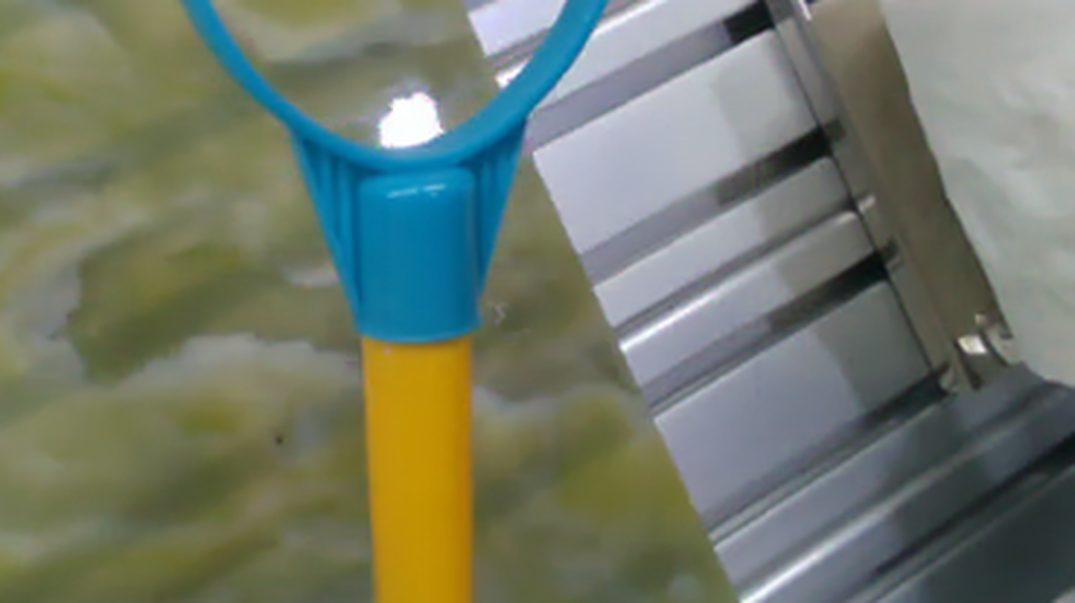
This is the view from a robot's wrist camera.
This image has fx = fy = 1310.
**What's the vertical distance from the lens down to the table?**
318 mm

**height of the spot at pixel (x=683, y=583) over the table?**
0 mm

